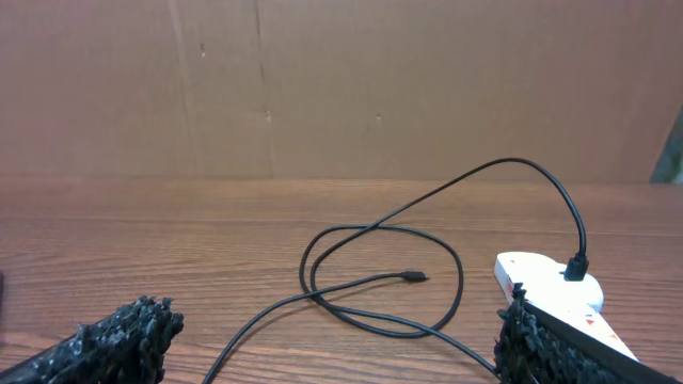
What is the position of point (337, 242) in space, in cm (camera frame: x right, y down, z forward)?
(-0.1, 6.8, 45.1)

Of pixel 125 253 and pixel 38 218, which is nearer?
pixel 125 253

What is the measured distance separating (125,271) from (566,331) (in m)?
0.45

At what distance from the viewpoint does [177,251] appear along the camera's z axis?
0.44 m

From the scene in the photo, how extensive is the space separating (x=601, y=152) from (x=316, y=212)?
502mm

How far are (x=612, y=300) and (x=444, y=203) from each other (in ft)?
0.81

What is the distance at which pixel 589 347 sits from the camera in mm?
66

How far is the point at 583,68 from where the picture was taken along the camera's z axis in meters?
0.54

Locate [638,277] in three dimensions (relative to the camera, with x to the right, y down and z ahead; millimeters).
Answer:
(336, 98, 384)

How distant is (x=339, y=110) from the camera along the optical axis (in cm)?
59.3

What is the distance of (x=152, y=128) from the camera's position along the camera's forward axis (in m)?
0.63

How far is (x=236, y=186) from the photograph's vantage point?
62.2cm

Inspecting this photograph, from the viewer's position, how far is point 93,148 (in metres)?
0.66

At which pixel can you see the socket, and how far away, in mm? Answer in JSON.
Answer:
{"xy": [550, 282], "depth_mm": 296}

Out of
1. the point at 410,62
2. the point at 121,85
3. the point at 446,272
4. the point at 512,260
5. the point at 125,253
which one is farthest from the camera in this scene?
the point at 121,85

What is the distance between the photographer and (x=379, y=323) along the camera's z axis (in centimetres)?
32.9

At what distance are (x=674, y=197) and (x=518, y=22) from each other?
0.38 m

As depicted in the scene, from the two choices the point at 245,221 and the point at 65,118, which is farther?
the point at 65,118
